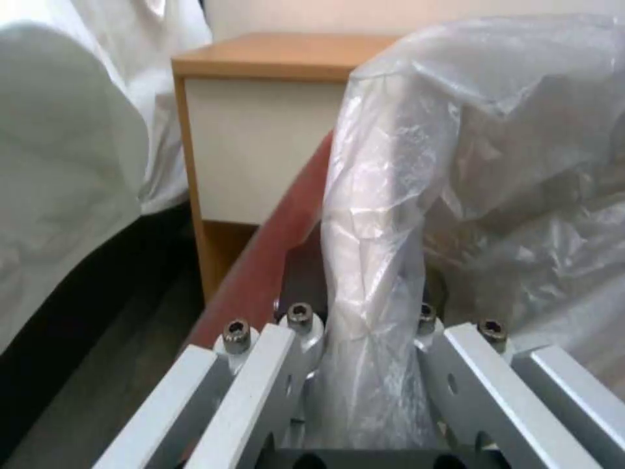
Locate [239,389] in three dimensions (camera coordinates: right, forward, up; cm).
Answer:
(-1.6, 7.2, -2.6)

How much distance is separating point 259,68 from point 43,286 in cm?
25.7

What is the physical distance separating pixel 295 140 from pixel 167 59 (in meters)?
0.26

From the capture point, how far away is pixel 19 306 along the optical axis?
0.25m

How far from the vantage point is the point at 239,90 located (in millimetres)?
375

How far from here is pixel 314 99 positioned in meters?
0.37

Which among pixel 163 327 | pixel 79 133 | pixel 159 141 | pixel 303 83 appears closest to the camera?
pixel 79 133

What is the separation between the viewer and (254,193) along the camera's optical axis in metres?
0.43

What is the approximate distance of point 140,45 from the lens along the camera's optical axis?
43.9cm

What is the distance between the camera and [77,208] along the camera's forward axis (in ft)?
0.91

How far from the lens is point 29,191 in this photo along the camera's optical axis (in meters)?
0.23

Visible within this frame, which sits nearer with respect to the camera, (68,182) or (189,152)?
(68,182)

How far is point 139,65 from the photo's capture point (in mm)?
440

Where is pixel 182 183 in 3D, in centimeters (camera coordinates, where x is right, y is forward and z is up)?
(-20.2, 49.7, 6.0)

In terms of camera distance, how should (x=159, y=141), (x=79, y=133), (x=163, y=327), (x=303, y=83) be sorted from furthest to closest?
1. (x=163, y=327)
2. (x=159, y=141)
3. (x=303, y=83)
4. (x=79, y=133)

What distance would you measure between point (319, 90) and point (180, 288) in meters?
0.57

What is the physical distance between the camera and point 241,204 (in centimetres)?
43.7

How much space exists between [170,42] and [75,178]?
30.5 cm

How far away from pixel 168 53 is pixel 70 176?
11.56 inches

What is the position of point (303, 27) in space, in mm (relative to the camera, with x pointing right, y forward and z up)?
(-17, 650, 318)

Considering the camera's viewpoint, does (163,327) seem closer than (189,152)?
No

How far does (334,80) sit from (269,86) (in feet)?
0.25
